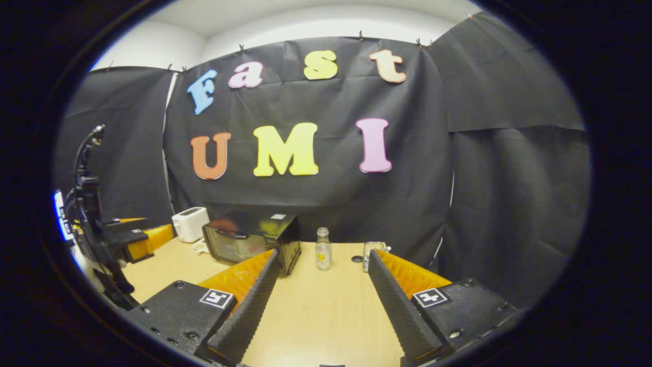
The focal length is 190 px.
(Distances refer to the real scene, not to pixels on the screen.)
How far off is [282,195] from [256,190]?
0.473 ft

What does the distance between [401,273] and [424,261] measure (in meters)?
1.069

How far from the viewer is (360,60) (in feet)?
2.717

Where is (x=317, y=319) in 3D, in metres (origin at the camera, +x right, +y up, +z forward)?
(-0.018, -0.427, 0.366)

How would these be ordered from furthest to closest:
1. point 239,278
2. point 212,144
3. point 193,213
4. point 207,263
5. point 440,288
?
point 212,144 → point 193,213 → point 207,263 → point 239,278 → point 440,288

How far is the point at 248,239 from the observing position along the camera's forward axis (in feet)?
1.792

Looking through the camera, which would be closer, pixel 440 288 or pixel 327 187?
pixel 440 288

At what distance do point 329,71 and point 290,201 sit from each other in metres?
0.861

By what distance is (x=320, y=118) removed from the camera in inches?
34.64

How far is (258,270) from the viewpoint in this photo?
10.9cm

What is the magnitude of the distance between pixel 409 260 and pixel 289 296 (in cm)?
75.1

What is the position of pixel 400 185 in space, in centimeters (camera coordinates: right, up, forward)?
(37.4, -1.1, 85.7)

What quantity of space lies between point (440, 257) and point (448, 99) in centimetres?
103.3

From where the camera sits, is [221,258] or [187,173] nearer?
[221,258]

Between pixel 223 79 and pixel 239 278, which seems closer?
pixel 239 278

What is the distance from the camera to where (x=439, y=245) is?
0.864m

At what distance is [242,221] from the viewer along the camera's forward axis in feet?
2.170

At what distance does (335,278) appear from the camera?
568 mm

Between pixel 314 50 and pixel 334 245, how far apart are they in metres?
1.289

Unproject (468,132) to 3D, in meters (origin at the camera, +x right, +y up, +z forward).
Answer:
(0.686, 0.273, 0.632)

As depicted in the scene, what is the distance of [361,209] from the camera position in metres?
0.885

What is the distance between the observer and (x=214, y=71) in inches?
32.66

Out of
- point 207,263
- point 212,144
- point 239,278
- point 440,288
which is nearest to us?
point 440,288
